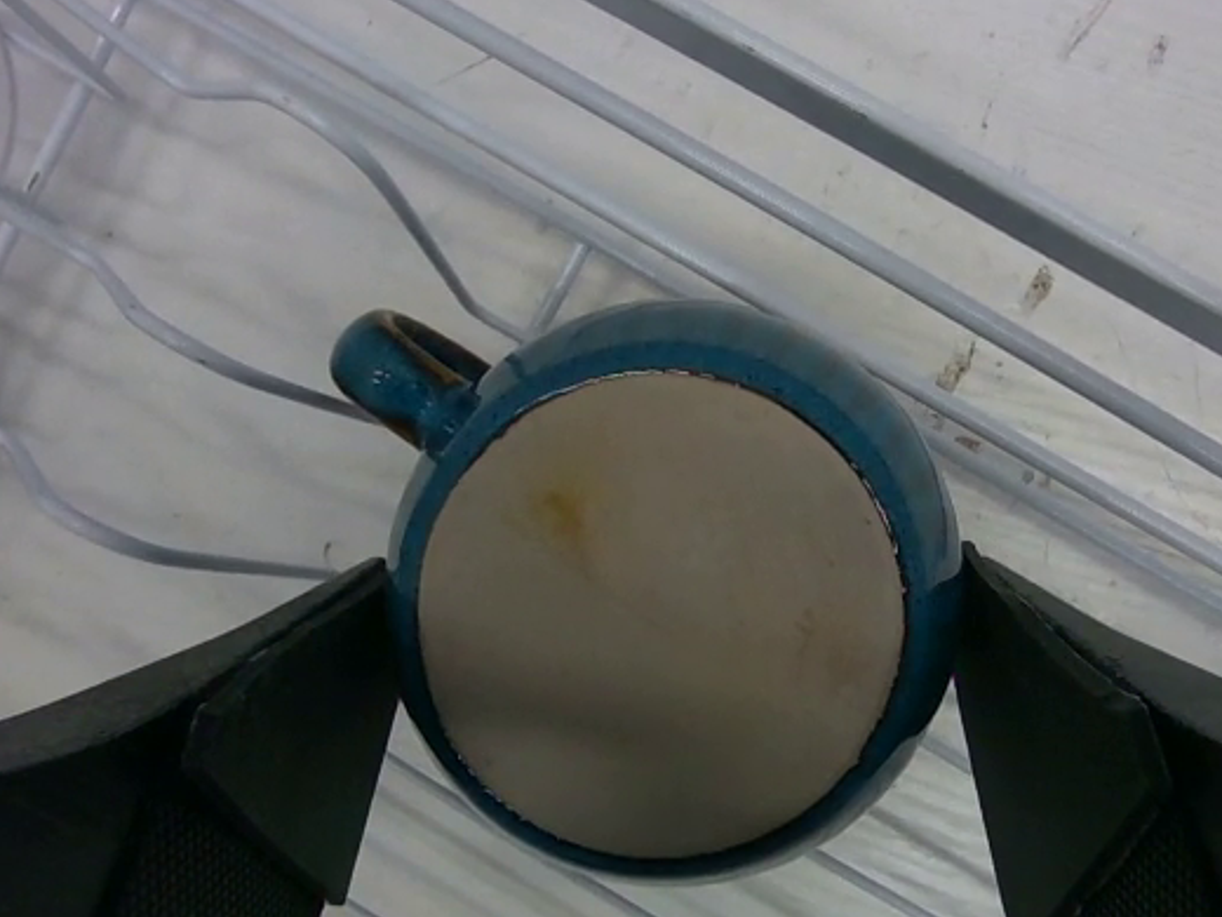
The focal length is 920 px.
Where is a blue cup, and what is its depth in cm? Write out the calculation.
Position in the image: (673, 551)
Endpoints: (640, 305), (663, 878)
Size in the image = sqrt((663 - 640)^2 + (878 - 305)^2) = 573 px
True size ≈ 7.7 cm
Distance from the camera = focal length * true size / size in the image = 920 * 7.7 / 573 = 12.4 cm
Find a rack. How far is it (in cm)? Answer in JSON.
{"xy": [323, 83], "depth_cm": 20.7}
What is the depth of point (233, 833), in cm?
9.8
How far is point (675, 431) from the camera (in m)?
0.115
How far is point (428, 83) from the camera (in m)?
0.205
